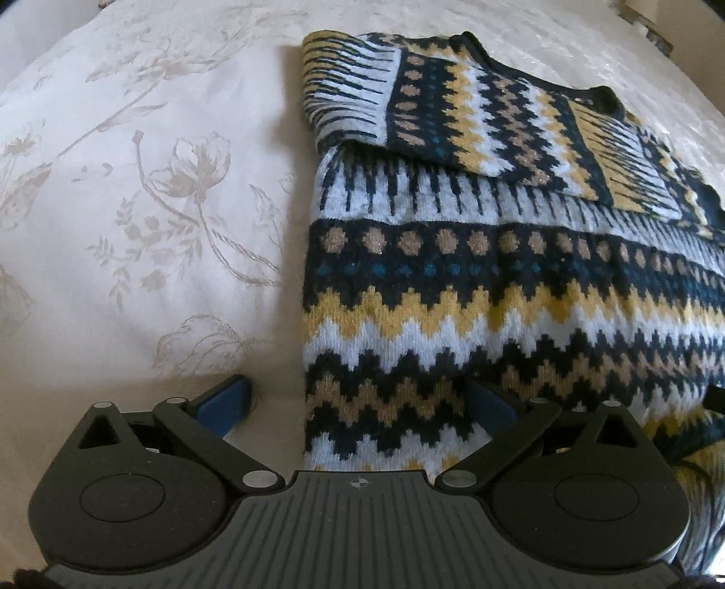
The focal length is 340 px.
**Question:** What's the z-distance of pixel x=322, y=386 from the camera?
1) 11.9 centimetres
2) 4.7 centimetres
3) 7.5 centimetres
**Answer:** 1)

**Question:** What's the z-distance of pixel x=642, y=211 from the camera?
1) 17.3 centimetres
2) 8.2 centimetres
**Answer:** 1)

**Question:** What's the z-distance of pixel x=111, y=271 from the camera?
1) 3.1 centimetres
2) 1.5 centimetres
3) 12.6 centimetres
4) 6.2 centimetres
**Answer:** 3)

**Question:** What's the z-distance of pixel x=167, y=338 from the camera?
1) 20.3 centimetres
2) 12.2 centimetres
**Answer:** 2)

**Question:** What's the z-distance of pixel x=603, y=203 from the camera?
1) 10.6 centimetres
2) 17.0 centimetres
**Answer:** 2)

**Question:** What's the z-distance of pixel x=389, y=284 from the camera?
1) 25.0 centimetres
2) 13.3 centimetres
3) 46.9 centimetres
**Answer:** 2)

